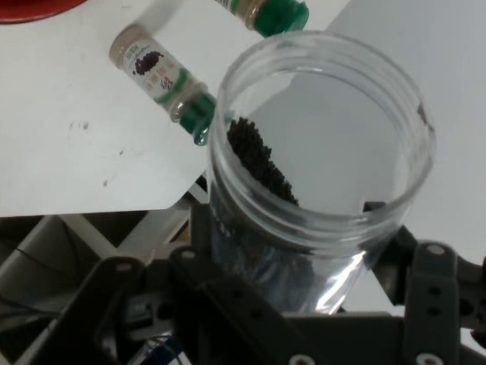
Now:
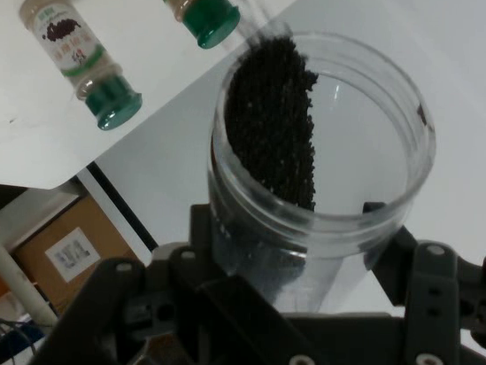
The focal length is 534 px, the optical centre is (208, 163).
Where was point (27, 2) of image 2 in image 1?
[114, 45]
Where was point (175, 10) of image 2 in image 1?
[245, 19]
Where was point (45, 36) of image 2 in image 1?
[135, 72]
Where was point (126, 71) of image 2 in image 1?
[210, 87]
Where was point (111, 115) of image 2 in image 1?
[205, 130]
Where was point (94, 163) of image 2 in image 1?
[201, 177]
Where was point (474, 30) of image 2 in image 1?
out of view
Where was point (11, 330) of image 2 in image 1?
[157, 345]
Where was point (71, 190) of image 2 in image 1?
[185, 206]
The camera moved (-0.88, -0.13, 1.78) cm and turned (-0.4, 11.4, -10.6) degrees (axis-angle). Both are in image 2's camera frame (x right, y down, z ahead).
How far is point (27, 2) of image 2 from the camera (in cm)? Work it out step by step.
Same point in image 1: (114, 45)
Lens distortion: small
Without the rotation = (114, 45) rotated by (0.4, -11.4, 10.6) degrees = (25, 8)
Shift in y = 8 - 2 = 6 px, too small to triangulate
Depth ≈ 37.1 cm
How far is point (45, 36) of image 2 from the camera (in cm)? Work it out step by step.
Same point in image 1: (135, 72)
Lens distortion: small
Without the rotation = (135, 72) rotated by (0.4, -11.4, 10.6) degrees = (42, 41)
Shift in y = 41 - 36 = 5 px, too small to triangulate
Depth ≈ 37.2 cm
